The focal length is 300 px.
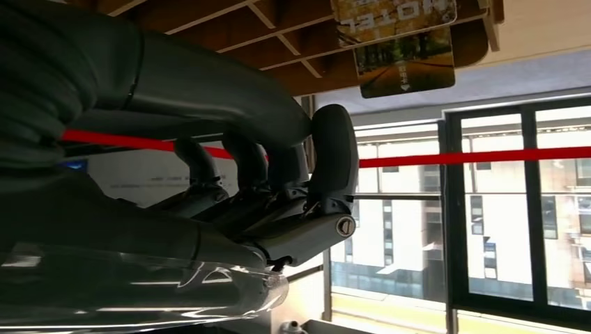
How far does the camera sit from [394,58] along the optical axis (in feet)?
0.710

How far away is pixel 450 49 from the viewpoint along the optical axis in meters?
0.201

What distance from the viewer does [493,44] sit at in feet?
0.623
